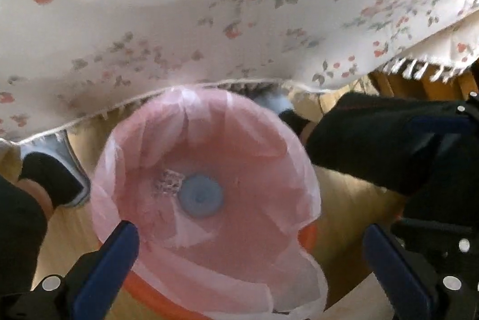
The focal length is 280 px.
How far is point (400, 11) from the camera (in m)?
0.259
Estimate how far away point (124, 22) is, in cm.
15.4
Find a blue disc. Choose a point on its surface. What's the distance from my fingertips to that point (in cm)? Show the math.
Where the fingertips would meet: at (250, 223), depth: about 13.1 cm
Blue disc: at (200, 196), depth: about 49.1 cm
Forward = object depth - fingertip depth = 49.1 - 13.1 = 36.0 cm
Right of the fingertips: about -9.1 cm
Down from the fingertips: about 4.6 cm
Distance = sqrt(forward^2 + right^2 + down^2) = sqrt(36.0^2 + (-9.1)^2 + 4.6^2) = 37.4 cm
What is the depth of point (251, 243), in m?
0.445
